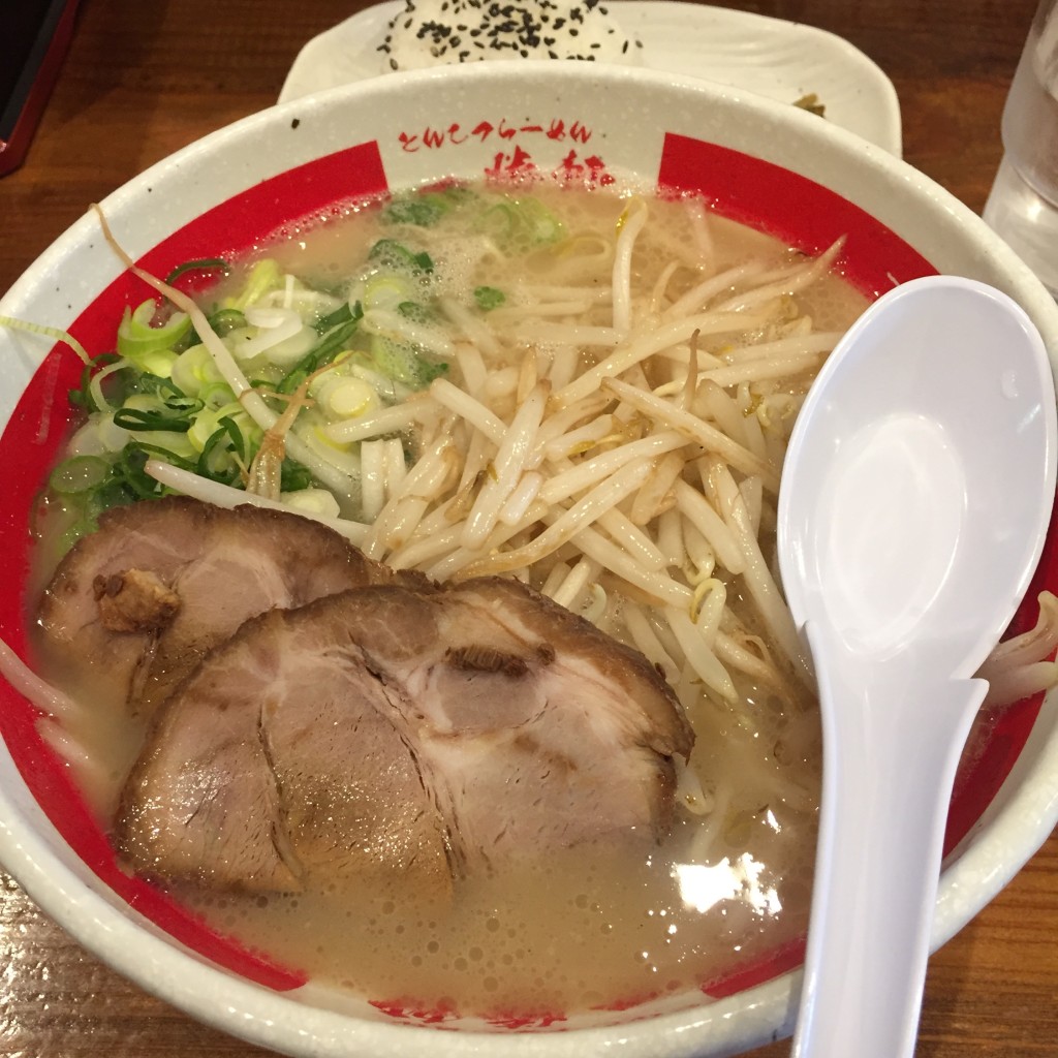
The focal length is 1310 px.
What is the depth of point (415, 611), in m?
0.229
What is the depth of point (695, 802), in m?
0.238
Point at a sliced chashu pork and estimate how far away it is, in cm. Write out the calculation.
Position in the image: (403, 744)
Edges: (128, 782), (674, 706)
Size in pixels = sqrt((674 - 128)**2 + (782 - 706)**2) = 551 px
Actual size ~ 9.5 cm
Distance = focal length * actual size / size in pixels = 1310 * 9.5 / 551 = 22.6 cm
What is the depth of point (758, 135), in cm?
29.2
